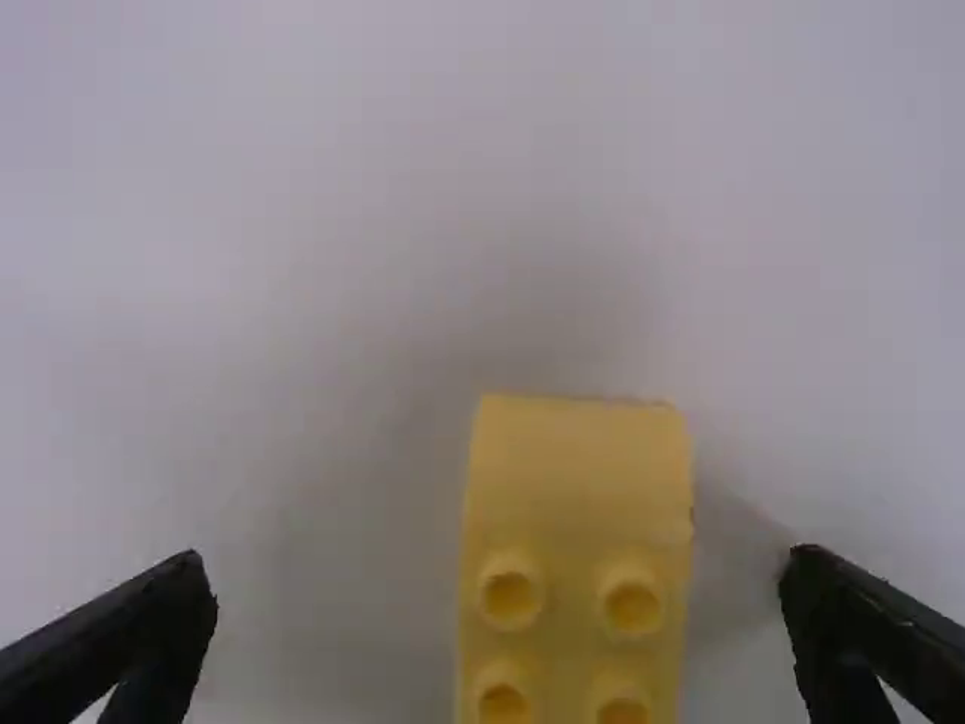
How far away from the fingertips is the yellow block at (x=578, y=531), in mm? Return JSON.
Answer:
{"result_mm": 27}
